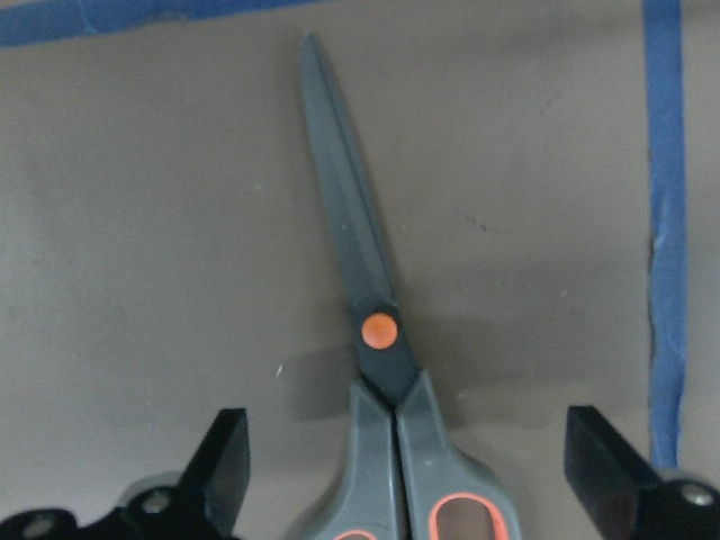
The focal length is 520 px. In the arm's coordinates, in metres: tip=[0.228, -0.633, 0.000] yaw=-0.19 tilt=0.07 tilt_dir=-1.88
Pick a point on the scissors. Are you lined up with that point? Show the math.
Scissors: at (406, 469)
Spot straight below the gripper: (403, 458)
Gap right in the picture: about 0.000 m
Gap up in the picture: about 0.001 m
Picture right, in the arm's axes = (cos(yaw), sin(yaw)) = (cos(-0.19), sin(-0.19)) = (0.982, -0.189)
Picture up, in the arm's axes = (-sin(yaw), cos(yaw)) = (0.189, 0.982)
Move = gap right * picture right + gap up * picture up = 0.000 * (0.982, -0.189) + 0.001 * (0.189, 0.982) = (0.000, 0.001) m
Goal = tip + move = (0.228, -0.633) + (0.000, 0.001) = (0.228, -0.632) m
Distance to move = sqrt(0.000^2 + 0.001^2) = 0.001 m
Lined up (within 0.02 m)? 0.001 < 0.02, so yes
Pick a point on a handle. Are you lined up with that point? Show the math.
Handle: at (441, 475)
Spot straight below the gripper: (403, 458)
Gap right in the picture: about 0.010 m
Gap up in the picture: about 0.000 m
Picture right, in the arm's axes = (cos(yaw), sin(yaw)) = (cos(-0.19), sin(-0.19)) = (0.982, -0.189)
Picture up, in the arm's axes = (-sin(yaw), cos(yaw)) = (0.189, 0.982)
Move = gap right * picture right + gap up * picture up = 0.010 * (0.982, -0.189) + 0.000 * (0.189, 0.982) = (0.010, -0.002) m
Goal = tip + move = (0.228, -0.633) + (0.010, -0.002) = (0.238, -0.635) m
Distance to move = sqrt(0.010^2 + (-0.002)^2) = 0.010 m
Lined up (within 0.02 m)? 0.010 < 0.02, so yes
